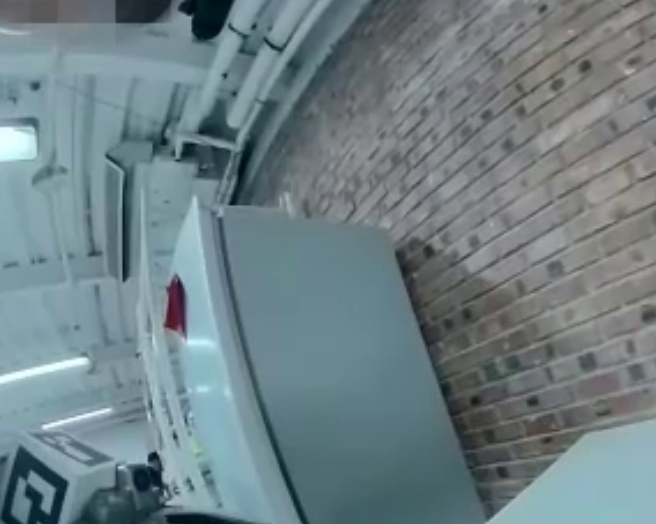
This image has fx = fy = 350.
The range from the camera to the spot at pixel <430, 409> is 34 inches.
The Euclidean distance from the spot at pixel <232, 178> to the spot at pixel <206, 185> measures 7 inches.
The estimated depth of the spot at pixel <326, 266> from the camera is 38 inches.
